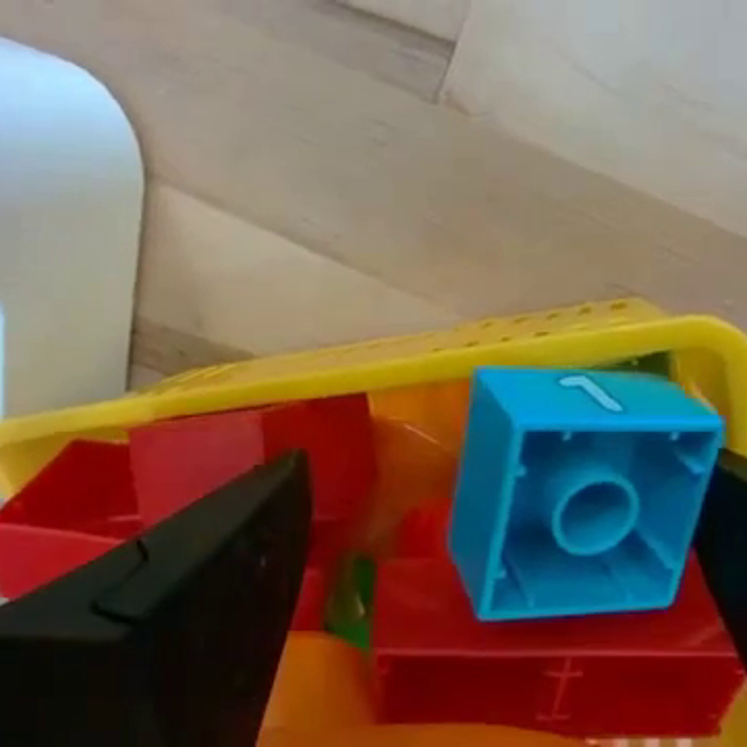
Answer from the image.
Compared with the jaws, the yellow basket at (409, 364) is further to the left in the image.
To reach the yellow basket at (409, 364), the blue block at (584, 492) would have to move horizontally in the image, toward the left.
